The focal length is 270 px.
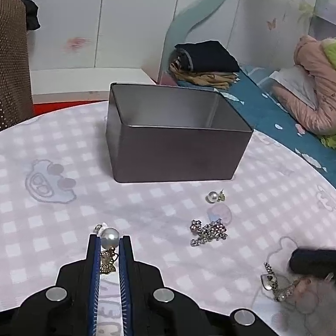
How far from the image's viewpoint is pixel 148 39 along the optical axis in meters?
1.318

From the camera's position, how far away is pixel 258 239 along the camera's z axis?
25.2 centimetres

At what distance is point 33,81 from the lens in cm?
106.5

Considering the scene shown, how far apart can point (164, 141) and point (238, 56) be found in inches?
62.27

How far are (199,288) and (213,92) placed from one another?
0.777ft

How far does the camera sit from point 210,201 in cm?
27.5

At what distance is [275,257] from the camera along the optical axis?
240 millimetres

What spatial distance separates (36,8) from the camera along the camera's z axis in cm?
88.8

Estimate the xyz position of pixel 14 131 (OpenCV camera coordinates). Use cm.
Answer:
(-18.8, -4.8, 28.7)

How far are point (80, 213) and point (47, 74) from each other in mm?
1175

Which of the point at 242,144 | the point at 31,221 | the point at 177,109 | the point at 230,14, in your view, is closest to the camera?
the point at 31,221

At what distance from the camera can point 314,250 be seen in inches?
7.65

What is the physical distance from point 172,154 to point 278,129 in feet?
3.414

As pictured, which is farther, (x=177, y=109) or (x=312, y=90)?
(x=312, y=90)

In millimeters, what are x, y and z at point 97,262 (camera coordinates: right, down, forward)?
(-27, 38, 98)

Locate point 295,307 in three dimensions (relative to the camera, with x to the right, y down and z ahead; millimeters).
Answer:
(126, 123, 200)

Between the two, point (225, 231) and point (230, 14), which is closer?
point (225, 231)

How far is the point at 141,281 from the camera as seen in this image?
8.8 centimetres

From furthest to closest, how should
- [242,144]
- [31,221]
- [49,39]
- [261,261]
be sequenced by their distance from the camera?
[49,39] → [242,144] → [261,261] → [31,221]

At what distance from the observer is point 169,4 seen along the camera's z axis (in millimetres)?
1221

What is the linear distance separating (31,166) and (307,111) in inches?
53.13

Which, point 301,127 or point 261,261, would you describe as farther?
point 301,127

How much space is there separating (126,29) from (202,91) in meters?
1.128
